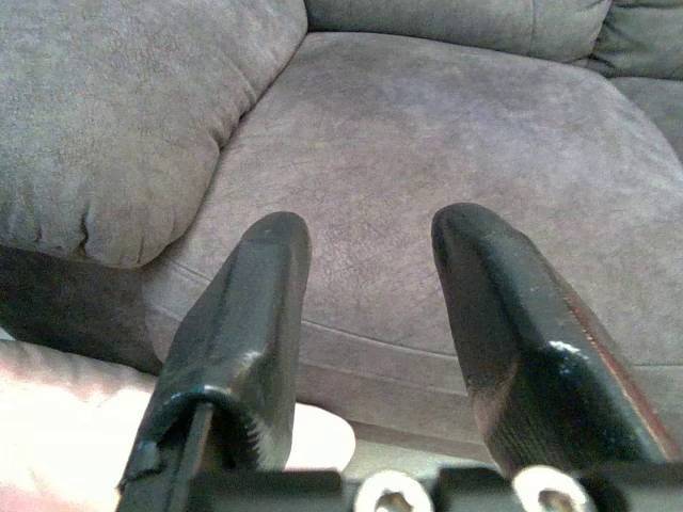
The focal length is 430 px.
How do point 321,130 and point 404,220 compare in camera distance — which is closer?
point 404,220

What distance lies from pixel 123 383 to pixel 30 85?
0.869 ft

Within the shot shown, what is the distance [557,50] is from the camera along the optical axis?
627 mm

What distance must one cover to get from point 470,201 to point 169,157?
0.776 feet

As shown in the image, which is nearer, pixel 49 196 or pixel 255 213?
pixel 49 196

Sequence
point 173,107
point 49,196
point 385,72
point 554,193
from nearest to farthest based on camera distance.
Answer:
point 49,196
point 173,107
point 554,193
point 385,72

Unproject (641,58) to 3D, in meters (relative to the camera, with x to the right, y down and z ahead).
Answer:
(0.436, -0.275, 0.628)

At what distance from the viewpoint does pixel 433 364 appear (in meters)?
0.338

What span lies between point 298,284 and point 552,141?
421 mm

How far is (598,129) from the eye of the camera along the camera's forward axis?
45.5 centimetres

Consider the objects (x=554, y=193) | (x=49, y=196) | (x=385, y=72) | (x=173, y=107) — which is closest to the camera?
(x=49, y=196)

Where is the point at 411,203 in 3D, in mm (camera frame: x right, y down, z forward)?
(57, -37, 356)

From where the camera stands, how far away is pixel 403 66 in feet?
1.698

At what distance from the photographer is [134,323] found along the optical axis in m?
0.384

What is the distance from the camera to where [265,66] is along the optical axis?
1.528 feet

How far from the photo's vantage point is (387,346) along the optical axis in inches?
13.15

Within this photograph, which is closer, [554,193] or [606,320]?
[606,320]

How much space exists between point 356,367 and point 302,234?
0.280 m

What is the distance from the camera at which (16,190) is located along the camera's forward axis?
242mm

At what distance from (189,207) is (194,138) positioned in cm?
5.4

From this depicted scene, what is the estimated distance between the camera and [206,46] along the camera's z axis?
0.371 m

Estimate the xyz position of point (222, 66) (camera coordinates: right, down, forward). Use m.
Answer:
(-0.105, -0.161, 0.383)

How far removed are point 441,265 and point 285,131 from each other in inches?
13.26
